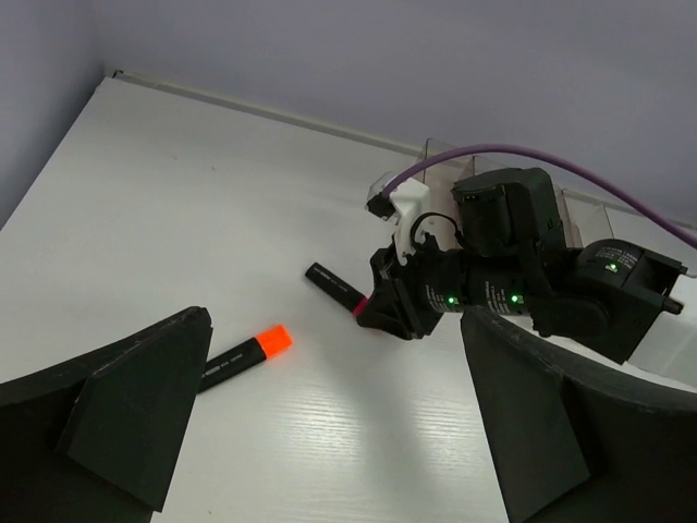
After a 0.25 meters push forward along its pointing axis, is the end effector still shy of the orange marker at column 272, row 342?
no
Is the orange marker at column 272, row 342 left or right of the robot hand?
left
